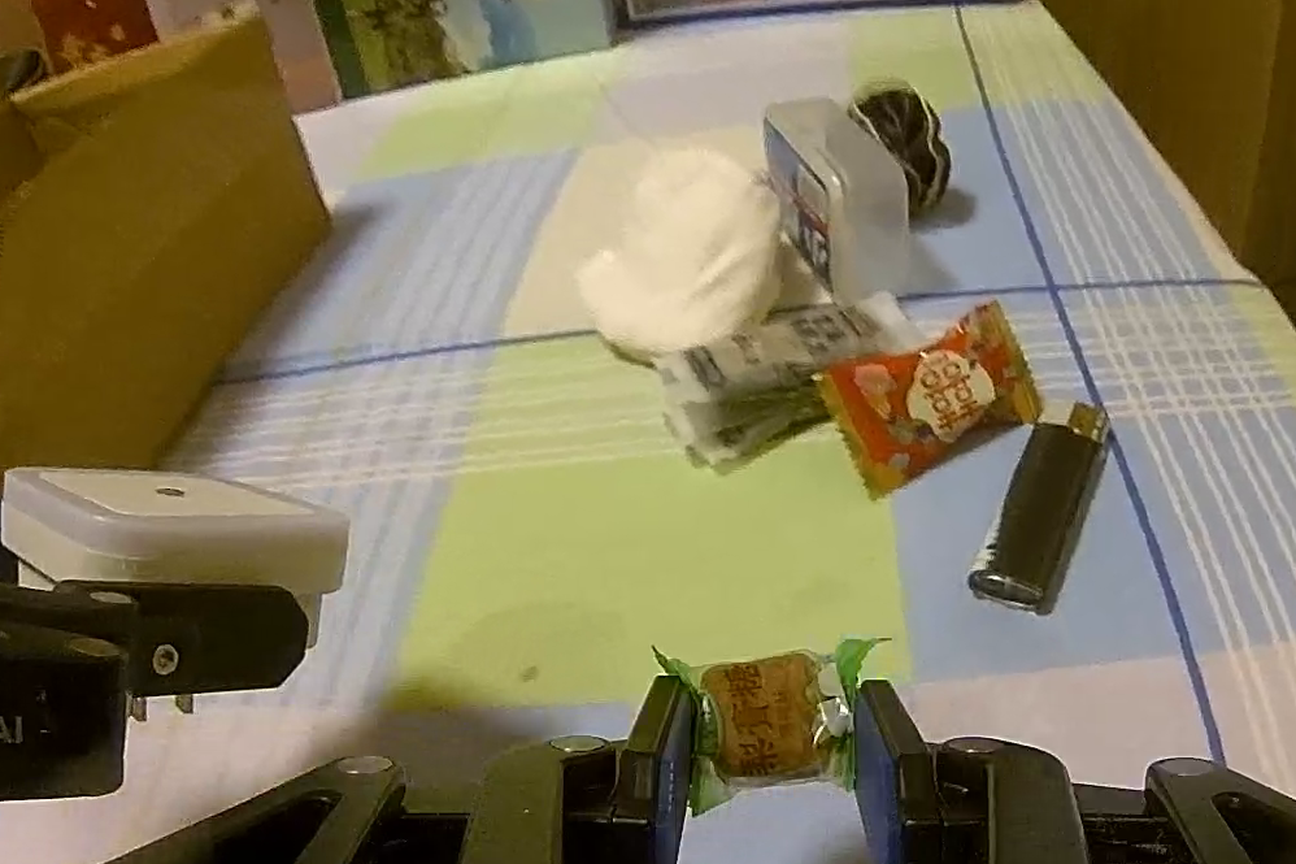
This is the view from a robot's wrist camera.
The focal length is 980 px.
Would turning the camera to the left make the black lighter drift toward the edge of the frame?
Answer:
Yes
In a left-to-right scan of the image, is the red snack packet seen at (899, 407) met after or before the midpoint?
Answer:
After
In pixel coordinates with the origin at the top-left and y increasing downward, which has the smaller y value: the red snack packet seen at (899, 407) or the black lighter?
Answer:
The red snack packet
